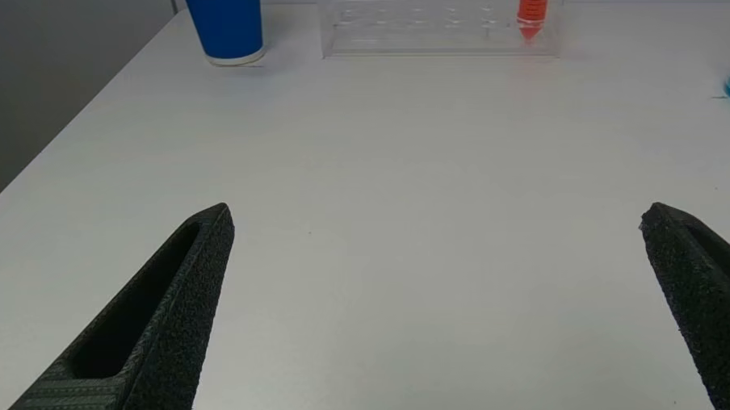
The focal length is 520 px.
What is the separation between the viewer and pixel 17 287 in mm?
303

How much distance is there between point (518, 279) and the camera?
283 mm

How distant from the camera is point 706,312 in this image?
0.089m

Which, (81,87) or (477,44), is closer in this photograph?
(477,44)

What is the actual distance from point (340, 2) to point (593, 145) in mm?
294

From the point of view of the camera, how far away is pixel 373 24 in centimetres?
54.3

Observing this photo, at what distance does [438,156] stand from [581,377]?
199 millimetres

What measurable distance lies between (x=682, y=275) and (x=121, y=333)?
0.338 feet

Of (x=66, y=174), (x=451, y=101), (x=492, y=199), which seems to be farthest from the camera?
(x=451, y=101)

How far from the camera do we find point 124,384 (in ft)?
0.241

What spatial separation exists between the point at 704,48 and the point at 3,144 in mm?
1042

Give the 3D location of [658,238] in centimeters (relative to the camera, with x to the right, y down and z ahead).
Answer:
(6.4, 0.7, 10.9)

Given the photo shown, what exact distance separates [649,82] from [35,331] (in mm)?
507

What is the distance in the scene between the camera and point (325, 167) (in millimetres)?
383

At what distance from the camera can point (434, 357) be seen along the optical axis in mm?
246

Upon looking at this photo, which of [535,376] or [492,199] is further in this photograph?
[492,199]

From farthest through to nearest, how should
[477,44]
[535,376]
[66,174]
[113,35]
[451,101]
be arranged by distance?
[113,35] → [477,44] → [451,101] → [66,174] → [535,376]

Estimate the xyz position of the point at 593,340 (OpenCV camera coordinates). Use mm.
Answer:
(113, 67, 247)

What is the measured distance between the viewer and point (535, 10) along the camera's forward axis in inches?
20.18

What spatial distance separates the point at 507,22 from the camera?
529 millimetres

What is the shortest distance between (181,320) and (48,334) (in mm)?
229

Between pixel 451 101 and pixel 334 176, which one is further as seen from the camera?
pixel 451 101

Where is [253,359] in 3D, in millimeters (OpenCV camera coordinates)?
(-54, 75, 253)
